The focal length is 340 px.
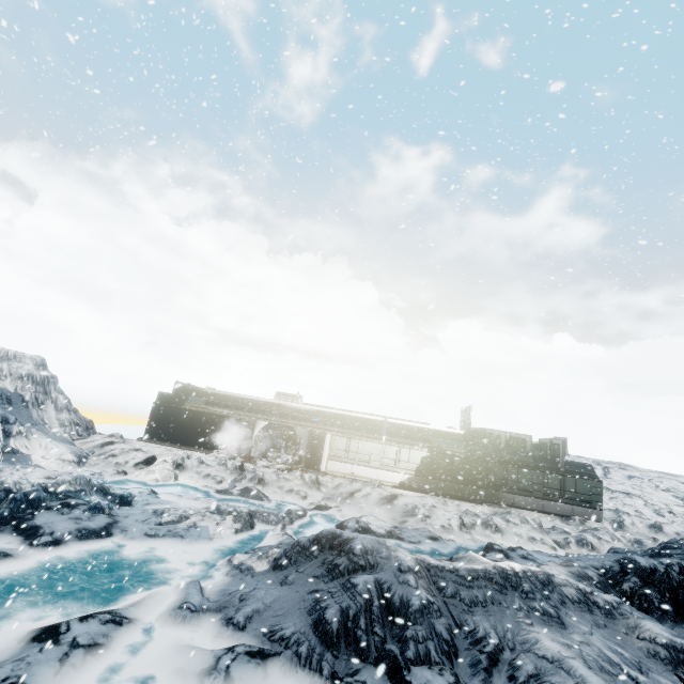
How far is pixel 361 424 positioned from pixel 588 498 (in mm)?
15571

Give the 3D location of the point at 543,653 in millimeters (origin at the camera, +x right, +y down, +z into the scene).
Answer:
(3981, 6156, 6758)

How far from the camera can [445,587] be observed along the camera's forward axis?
8.37 metres

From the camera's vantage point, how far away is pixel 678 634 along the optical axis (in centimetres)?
870

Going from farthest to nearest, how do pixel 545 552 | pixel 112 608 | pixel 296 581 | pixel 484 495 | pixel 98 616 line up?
pixel 484 495, pixel 545 552, pixel 296 581, pixel 112 608, pixel 98 616

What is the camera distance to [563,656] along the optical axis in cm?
668

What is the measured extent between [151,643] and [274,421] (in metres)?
19.3

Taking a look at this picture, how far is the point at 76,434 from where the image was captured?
2239 cm

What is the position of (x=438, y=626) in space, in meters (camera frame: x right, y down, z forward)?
(2.02, 5.95, 7.15)

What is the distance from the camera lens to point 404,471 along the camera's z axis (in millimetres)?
23688

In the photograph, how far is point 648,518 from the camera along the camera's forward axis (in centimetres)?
2514

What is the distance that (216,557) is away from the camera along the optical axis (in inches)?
423

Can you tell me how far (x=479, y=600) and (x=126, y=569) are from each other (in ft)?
30.2

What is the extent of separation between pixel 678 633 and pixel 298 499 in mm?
15142

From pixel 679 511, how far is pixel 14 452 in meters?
46.9

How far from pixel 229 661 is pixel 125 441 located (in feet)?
70.8

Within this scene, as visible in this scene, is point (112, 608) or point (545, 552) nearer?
point (112, 608)

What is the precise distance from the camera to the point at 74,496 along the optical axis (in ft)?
38.8

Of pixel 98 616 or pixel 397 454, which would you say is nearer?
pixel 98 616

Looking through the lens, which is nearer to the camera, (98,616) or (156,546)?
(98,616)

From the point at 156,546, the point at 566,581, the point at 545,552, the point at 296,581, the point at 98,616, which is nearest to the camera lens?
the point at 98,616

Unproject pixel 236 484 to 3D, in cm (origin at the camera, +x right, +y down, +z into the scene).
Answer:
(-609, 825, 1978)

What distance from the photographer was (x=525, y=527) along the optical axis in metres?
18.9
